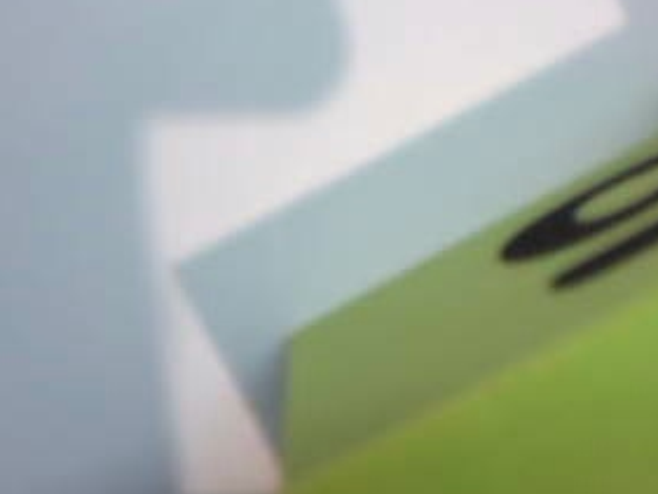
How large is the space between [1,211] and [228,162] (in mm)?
22

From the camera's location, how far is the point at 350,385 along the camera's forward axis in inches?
2.69

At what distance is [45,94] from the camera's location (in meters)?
0.10

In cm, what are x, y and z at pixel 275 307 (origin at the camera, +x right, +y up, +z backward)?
(-0.5, -0.6, -10.4)

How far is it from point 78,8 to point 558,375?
6.5 centimetres

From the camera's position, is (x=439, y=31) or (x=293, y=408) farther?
(x=439, y=31)

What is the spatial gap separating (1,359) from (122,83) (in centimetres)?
2.9

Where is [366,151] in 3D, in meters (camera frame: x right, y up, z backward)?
(0.004, 0.009, -0.103)

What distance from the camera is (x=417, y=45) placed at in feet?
0.33

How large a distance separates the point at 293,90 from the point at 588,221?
36mm

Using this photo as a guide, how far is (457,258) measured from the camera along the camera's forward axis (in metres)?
0.09

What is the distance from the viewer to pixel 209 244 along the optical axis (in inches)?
4.08

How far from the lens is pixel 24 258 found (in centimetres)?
10.3

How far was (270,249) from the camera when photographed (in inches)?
4.09

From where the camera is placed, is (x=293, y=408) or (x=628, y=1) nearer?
(x=293, y=408)

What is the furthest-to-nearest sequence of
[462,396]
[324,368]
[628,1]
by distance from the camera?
[628,1]
[324,368]
[462,396]

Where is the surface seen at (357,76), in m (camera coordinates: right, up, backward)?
(0.003, 0.017, -0.102)

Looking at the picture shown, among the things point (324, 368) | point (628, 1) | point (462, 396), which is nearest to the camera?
point (462, 396)

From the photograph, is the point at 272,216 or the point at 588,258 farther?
the point at 272,216

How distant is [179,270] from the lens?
10.4 centimetres

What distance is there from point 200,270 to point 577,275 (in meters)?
0.05

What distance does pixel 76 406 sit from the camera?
10.5cm
